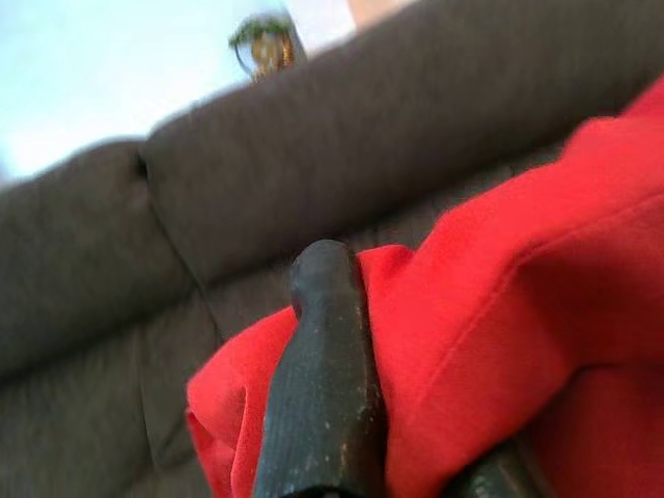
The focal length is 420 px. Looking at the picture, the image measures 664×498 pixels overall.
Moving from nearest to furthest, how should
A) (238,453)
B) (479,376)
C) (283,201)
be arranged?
(479,376) → (238,453) → (283,201)

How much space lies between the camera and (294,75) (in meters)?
0.486

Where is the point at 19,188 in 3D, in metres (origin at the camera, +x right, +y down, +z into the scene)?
(-0.380, -0.071, 0.508)

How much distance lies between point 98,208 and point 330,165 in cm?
27.6

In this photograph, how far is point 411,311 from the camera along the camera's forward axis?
0.202 ft

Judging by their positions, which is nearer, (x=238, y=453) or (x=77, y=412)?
(x=238, y=453)

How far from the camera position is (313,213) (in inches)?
19.63

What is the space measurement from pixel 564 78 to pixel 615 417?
0.508 metres

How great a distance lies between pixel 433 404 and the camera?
5.2cm

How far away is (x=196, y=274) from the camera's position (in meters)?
0.538

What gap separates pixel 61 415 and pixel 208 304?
23.1cm

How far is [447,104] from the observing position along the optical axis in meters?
0.464

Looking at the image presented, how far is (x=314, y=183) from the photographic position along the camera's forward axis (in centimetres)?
48.2

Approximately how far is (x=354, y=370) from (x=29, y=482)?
67.7 cm

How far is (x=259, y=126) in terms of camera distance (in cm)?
47.4

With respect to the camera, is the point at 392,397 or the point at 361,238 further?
the point at 361,238

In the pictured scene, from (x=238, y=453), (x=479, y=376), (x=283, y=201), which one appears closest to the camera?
(x=479, y=376)

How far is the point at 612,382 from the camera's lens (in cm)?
6.1

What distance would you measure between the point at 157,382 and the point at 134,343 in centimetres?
5.8

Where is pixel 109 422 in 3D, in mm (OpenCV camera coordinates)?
(-289, 226, 540)

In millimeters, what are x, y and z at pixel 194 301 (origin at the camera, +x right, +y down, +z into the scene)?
(-183, 71, 556)

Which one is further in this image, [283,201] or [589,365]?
[283,201]

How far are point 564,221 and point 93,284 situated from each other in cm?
55.0
